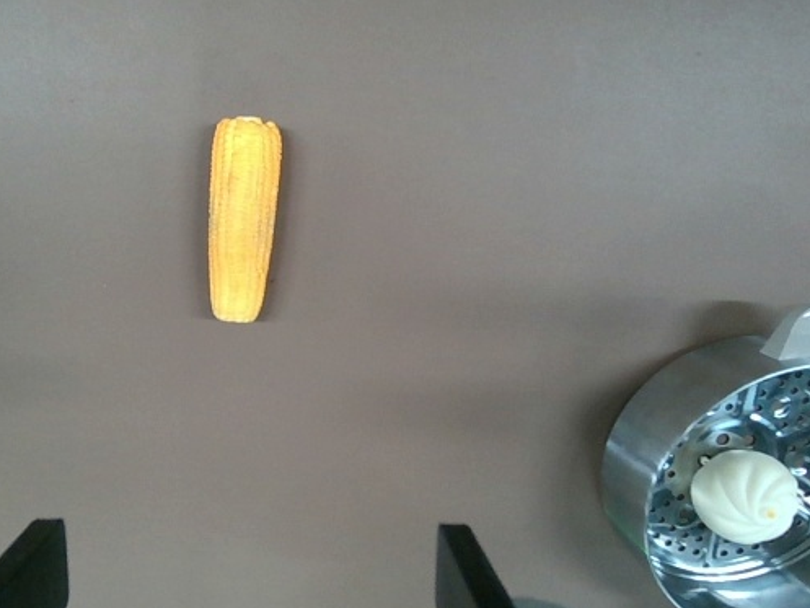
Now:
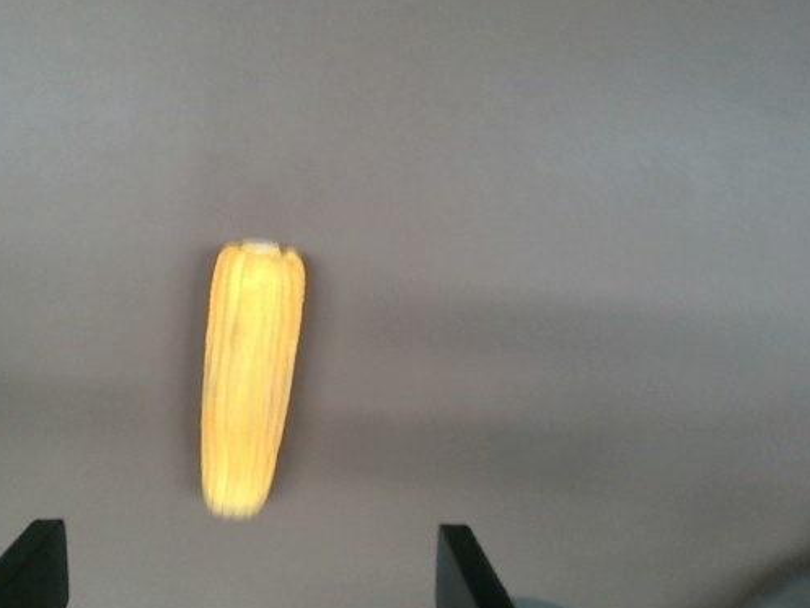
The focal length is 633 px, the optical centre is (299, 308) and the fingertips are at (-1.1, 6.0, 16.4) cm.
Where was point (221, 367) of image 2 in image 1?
[221, 206]
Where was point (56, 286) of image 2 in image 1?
[91, 160]
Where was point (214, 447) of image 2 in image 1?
[218, 266]
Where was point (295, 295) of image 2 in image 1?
[274, 151]
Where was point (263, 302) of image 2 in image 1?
[250, 154]
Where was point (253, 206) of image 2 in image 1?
[242, 91]
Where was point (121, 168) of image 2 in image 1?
[139, 66]
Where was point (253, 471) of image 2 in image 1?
[248, 284]
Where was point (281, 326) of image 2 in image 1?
[264, 173]
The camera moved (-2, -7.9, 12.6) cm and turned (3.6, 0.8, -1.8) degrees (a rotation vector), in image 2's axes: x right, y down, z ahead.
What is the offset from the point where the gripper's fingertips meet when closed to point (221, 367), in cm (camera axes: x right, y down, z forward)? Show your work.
Match in image 1: (221, 206)
Lens distortion: small
With the camera's turn undone = (221, 206) rotated by (-3.6, -0.8, 1.8) degrees = (215, 244)
Disparity in y = 244 - 367 = -123 px
Pixels from centre = 244 - 308 = -64 px
Depth = (focal length * move down - pixels from centre * move ahead) / disparity = (633 * (-7.9) - (-64) * 12.6) / (-123) = (-5000.7 - (-806.4)) / (-123) = -4194.3 / (-123) = 34.1 cm
Right of the camera = (x - centre x) * depth / focal length = (221 - 299) * 34.1 / 633 = -4.2 cm
Down from the camera = (y - centre y) * depth / focal length = (367 - 308) * 34.1 / 633 = 3.2 cm
From the fingertips = (right, down, depth) - fingertips = (-4.2, 3.2, 34.1) - (-1.1, 6.0, 16.4) = (-3.1, -2.8, 17.7) cm
Between the fingers? no
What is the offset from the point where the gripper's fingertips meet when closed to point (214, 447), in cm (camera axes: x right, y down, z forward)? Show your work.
Match in image 1: (218, 266)
Lens distortion: small
With the camera's turn undone = (218, 266) rotated by (-3.6, -0.8, 1.8) degrees = (210, 303)
Disparity in y = 303 - 447 = -144 px
Pixels from centre = 303 - 308 = -5 px
Depth = (focal length * move down - pixels from centre * move ahead) / disparity = (633 * (-7.9) - (-5) * 12.6) / (-144) = (-5000.7 - (-63)) / (-144) = -4937.7 / (-144) = 34.3 cm
Right of the camera = (x - centre x) * depth / focal length = (214 - 299) * 34.3 / 633 = -4.6 cm
Down from the camera = (y - centre y) * depth / focal length = (447 - 308) * 34.3 / 633 = 7.5 cm
From the fingertips = (right, down, depth) - fingertips = (-4.6, 7.5, 34.3) - (-1.1, 6.0, 16.4) = (-3.5, 1.5, 17.9) cm
Between the fingers? no
